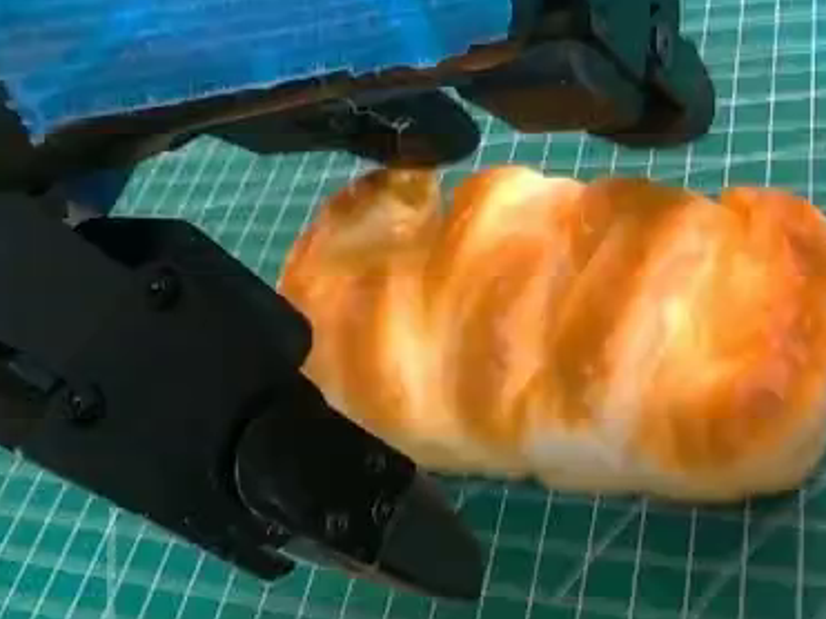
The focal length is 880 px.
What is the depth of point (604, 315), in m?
0.146
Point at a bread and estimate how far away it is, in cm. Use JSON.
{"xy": [608, 332], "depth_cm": 14.5}
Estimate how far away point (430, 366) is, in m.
0.158
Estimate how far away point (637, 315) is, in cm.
14.5
